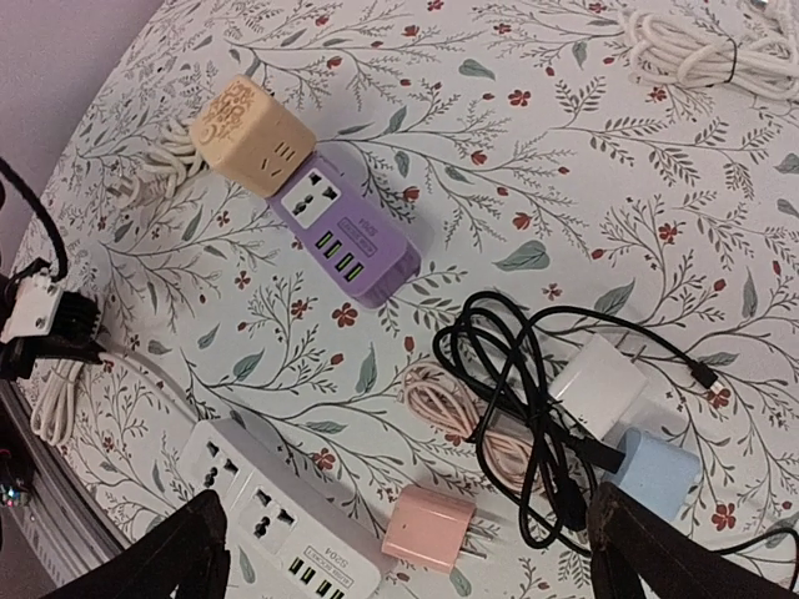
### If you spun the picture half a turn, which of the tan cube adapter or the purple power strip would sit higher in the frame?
The purple power strip.

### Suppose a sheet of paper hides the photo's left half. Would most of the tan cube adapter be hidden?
Yes.

